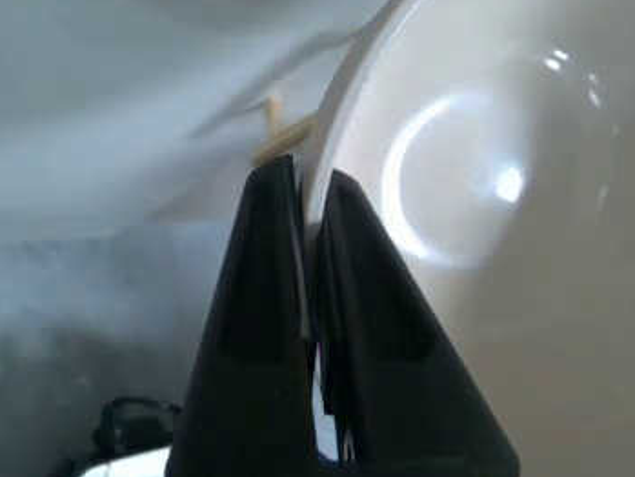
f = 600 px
Q: What's the z-distance of the spot at pixel x=40, y=168 from the camera? (Unit: cm) Round it.
A: 35
Q: What's the z-distance of the spot at pixel x=80, y=93 from the camera? (Unit: cm) Round it.
A: 23
Q: What's the z-distance of the spot at pixel x=486, y=141 from the camera? (Unit: cm) Round it.
A: 17
Q: What's the z-distance of the spot at pixel x=133, y=95 from the camera? (Unit: cm) Round it.
A: 25
Q: What's the z-distance of the spot at pixel x=564, y=423 from the camera? (Unit: cm) Round it.
A: 16
Q: What's the z-distance of the spot at pixel x=62, y=476 from the camera? (Unit: cm) Round it.
A: 57
